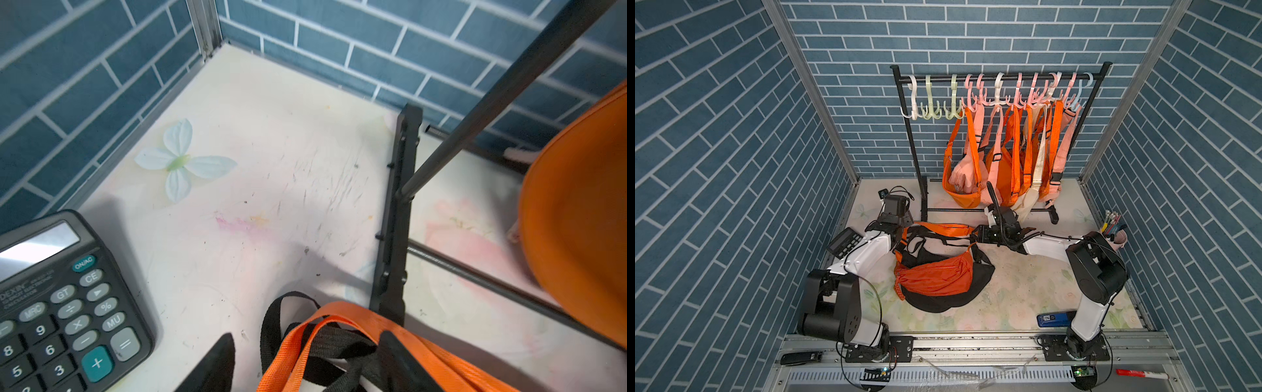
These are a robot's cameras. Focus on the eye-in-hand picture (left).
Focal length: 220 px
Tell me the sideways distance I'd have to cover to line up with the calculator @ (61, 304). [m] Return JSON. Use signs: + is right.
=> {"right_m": -0.203}
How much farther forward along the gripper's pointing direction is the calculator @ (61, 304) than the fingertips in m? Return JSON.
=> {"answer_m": 0.066}
